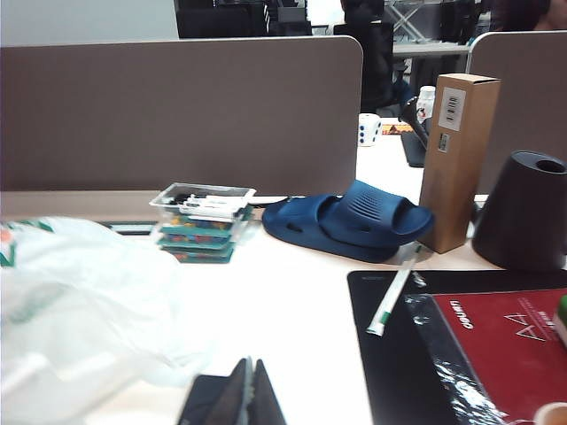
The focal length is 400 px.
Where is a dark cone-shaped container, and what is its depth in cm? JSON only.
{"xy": [525, 211], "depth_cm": 62.6}
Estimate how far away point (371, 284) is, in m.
0.64
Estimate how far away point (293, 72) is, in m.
0.76
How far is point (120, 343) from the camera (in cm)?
45.3
